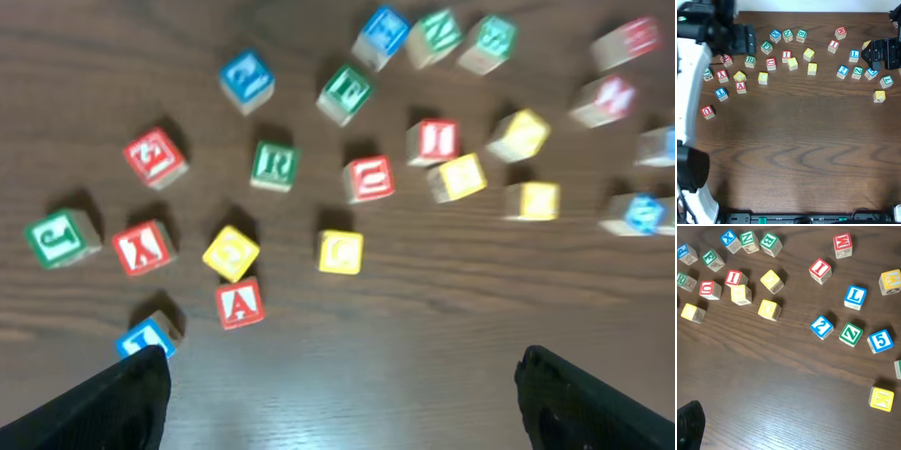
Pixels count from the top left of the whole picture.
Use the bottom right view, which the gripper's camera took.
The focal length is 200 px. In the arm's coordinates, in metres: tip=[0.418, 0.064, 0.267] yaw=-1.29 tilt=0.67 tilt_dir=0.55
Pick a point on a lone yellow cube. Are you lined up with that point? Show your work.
Lone yellow cube: pixel (882, 398)
Going straight down, the gripper lands at: (831, 388)
Gap right in the image ≈ 0.079 m
Gap up in the image ≈ -0.014 m
Image right, in the arm's axes = (cos(yaw), sin(yaw)) = (cos(-1.29), sin(-1.29)) = (0.277, -0.961)
Image up, in the arm's axes = (-sin(yaw), cos(yaw)) = (0.961, 0.277)
Move = gap right × image right + gap up × image up = 0.079 × (0.277, -0.961) + (-0.014) × (0.961, 0.277) = (0.008, -0.080) m
New position = tip + move = (0.418, 0.064) + (0.008, -0.080) = (0.426, -0.016) m
Distance to move = √(0.008² + (-0.080)²) = 0.080 m
Lined up (within 0.02 m)? 0.080 ≥ 0.02, so no
